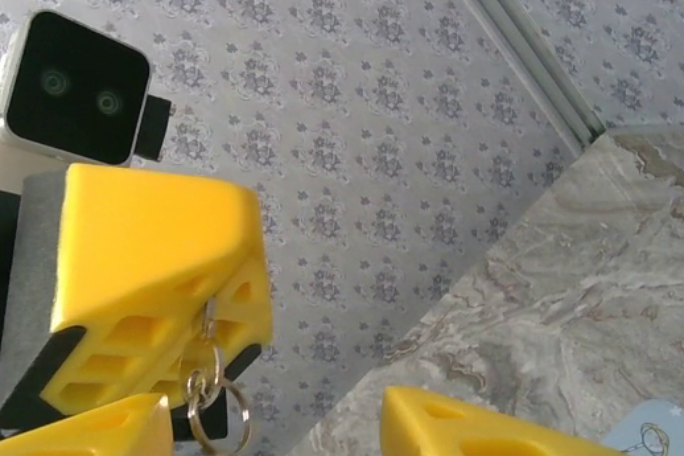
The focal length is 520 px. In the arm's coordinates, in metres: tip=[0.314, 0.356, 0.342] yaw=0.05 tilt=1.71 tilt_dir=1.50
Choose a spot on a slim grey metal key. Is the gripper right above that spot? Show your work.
Slim grey metal key: at (205, 321)
Going straight down, the gripper lands at: (275, 414)
Gap right in the image ≈ -0.003 m
Gap up in the image ≈ 0.015 m
Image right, in the arm's axes = (cos(yaw), sin(yaw)) = (cos(0.05), sin(0.05)) = (0.999, 0.050)
Image up, in the arm's axes = (-sin(yaw), cos(yaw)) = (-0.050, 0.999)
Move = gap right × image right + gap up × image up = -0.003 × (0.999, 0.050) + 0.015 × (-0.050, 0.999) = (-0.004, 0.015) m
New position = tip + move = (0.314, 0.356) + (-0.004, 0.015) = (0.310, 0.371) m
Length of the move = √((-0.004)² + 0.015²) = 0.016 m
Lined up (within 0.02 m)? 0.016 < 0.02, so yes
